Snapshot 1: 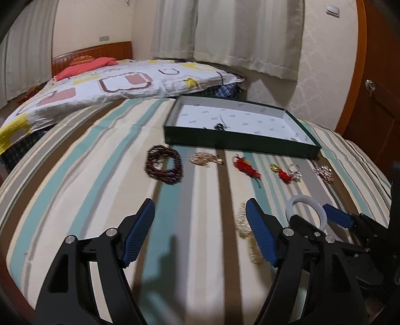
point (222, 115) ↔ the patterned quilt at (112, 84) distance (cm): 52.7
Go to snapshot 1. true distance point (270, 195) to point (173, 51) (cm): 147.2
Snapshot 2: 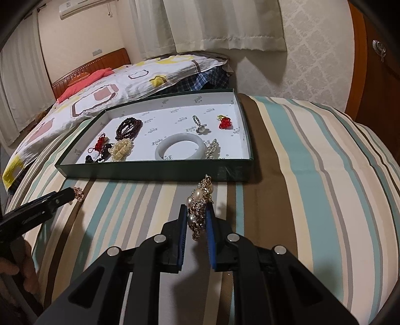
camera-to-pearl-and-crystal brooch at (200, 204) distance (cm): 11.0
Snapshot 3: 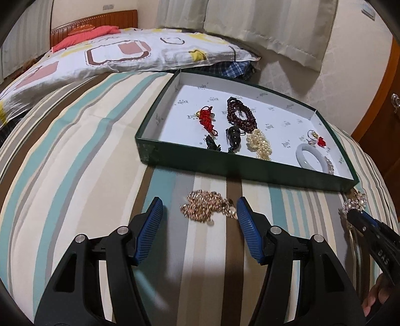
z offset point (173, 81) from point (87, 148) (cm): 8.5
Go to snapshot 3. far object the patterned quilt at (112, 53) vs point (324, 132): patterned quilt at (112, 53)
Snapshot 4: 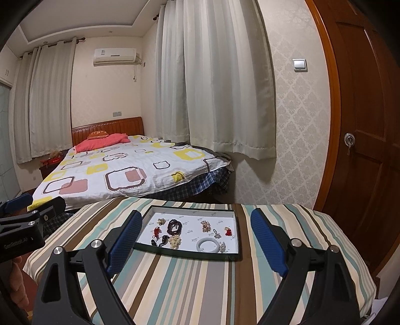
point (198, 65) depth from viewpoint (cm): 110.2
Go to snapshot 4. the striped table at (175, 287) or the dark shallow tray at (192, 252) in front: striped table
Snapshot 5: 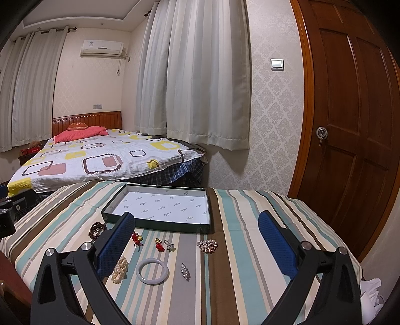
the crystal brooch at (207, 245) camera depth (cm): 34.6
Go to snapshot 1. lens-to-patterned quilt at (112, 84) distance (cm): 55.1
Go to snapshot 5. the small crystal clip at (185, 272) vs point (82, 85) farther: point (82, 85)
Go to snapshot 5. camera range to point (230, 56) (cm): 76.6
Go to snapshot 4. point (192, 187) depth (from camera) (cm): 106.6
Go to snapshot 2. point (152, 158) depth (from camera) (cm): 21.1
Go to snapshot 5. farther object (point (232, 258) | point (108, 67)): point (108, 67)
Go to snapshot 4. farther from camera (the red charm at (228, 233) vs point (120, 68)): point (120, 68)
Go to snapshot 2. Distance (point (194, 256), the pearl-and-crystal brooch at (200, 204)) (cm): 4.9
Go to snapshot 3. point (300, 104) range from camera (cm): 28.0
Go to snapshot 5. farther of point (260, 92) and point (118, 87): point (118, 87)
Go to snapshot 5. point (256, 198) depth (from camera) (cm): 59.5
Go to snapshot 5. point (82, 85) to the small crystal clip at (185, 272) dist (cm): 308.1
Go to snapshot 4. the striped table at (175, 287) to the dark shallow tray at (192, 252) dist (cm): 10.9
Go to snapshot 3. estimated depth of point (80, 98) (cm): 22.1
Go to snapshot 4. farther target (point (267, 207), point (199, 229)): point (267, 207)
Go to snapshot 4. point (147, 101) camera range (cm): 240.1
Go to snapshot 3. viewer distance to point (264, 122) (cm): 24.1
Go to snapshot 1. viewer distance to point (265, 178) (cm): 22.2
